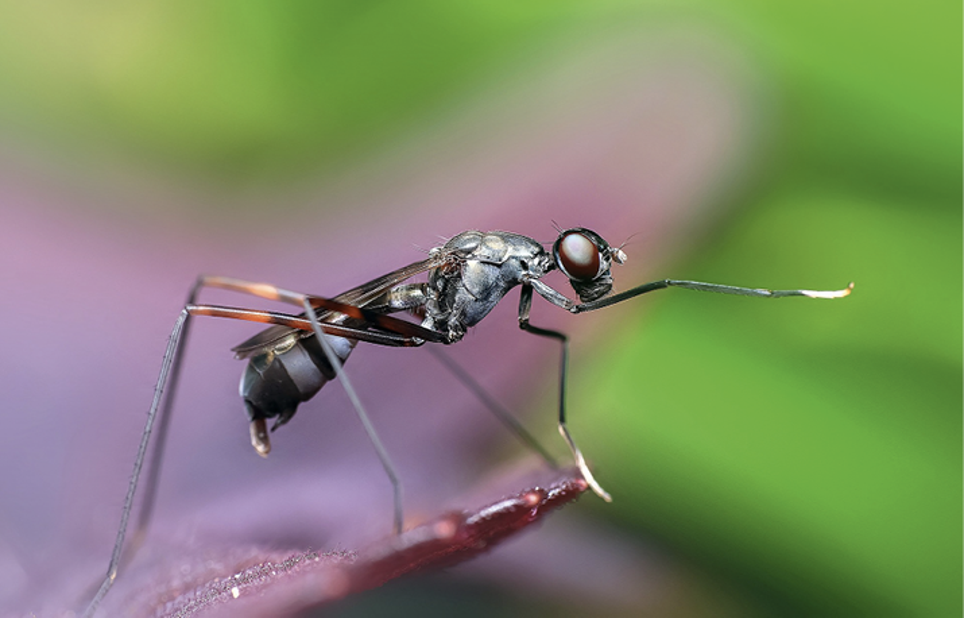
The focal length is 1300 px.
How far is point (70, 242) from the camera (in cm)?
2.4
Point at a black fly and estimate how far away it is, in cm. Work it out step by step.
Location: (370, 320)
Opposite edges: (148, 417), (850, 288)
Size in the image = sqrt((850 - 148)^2 + (417 - 288)^2) = 714 px
True size: about 1.5 cm
Depth = focal length * true size / size in the image = 1300 * 1.5 / 714 = 2.7 cm
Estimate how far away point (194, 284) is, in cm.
2.4
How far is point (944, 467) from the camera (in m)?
0.020
